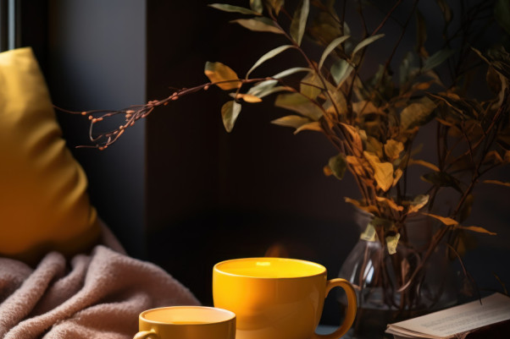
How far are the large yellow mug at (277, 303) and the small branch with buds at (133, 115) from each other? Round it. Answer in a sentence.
The small branch with buds at (133, 115) lies at a distance from the large yellow mug at (277, 303) of about 1ft.
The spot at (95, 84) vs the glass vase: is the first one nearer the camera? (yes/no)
no
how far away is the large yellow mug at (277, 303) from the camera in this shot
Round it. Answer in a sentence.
The large yellow mug at (277, 303) lies at roughly 4ft from the camera.
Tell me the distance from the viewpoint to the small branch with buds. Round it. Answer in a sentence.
The small branch with buds lies at roughly 4ft from the camera.
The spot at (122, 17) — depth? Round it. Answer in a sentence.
The spot at (122, 17) sits 5ft from the camera.
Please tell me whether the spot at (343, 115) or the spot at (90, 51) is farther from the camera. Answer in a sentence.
Comparing the spot at (90, 51) and the spot at (343, 115), the more distant object is the spot at (90, 51).
